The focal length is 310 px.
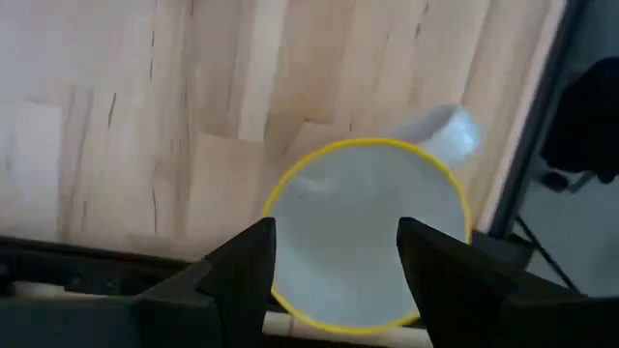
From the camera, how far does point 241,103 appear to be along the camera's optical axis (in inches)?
7.88

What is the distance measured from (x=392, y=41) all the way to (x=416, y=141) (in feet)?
0.222

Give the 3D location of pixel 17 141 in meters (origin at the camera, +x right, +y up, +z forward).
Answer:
(-0.184, 0.022, 0.193)

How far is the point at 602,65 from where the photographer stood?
21.1 cm

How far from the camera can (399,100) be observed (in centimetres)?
20.9

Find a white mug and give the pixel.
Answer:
(368,232)

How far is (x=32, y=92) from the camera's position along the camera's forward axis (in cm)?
18.7

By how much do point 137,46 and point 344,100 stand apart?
0.429 feet

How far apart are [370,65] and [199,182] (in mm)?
137

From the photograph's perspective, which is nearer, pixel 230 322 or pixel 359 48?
pixel 230 322

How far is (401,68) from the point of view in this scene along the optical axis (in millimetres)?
204

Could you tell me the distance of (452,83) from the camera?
0.686 ft

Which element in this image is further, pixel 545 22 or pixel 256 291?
pixel 545 22

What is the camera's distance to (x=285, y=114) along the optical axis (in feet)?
0.670

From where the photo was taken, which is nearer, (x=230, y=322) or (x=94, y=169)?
(x=230, y=322)

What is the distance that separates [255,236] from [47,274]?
194mm

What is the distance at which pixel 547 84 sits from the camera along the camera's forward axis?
0.213 metres

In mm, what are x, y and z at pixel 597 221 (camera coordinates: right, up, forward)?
(224, -35, 243)
